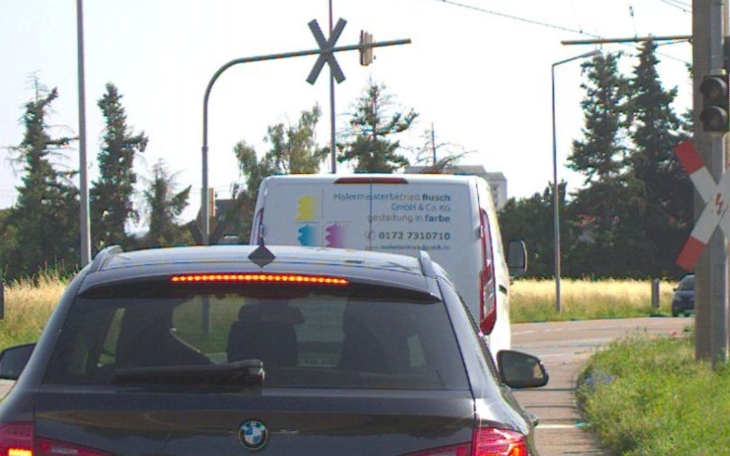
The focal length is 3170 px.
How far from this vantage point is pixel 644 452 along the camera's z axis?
70.5ft

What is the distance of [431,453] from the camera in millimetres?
9075

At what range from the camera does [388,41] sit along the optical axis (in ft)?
194

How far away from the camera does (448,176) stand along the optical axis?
22.4 metres

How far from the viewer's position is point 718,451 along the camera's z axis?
60.1ft

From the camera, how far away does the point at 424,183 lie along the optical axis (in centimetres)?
2238

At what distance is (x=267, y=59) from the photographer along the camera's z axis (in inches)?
2370

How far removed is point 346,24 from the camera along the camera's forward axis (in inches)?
2355

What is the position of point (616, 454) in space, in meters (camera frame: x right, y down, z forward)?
(1.76, 1.58, 22.24)

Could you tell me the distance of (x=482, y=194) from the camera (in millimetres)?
22406
